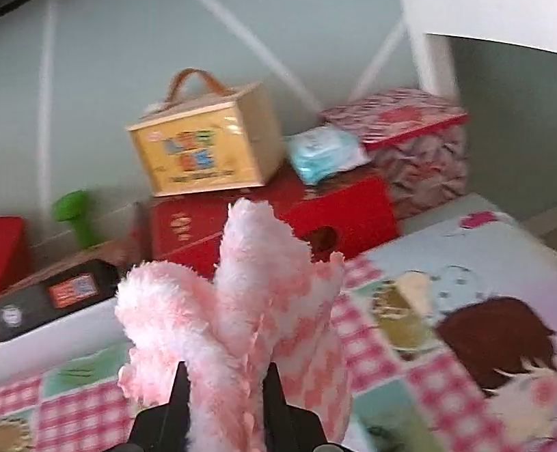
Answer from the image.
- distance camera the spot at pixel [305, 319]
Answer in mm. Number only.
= 125
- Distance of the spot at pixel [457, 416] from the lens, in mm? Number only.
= 276
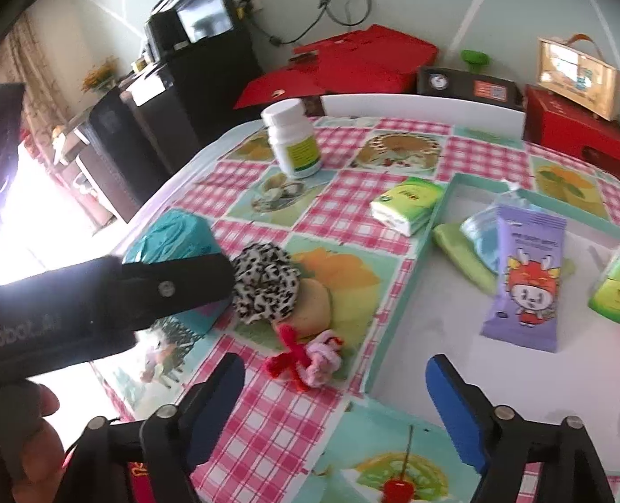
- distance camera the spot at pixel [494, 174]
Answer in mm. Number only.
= 269
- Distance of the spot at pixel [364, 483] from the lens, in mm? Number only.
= 117
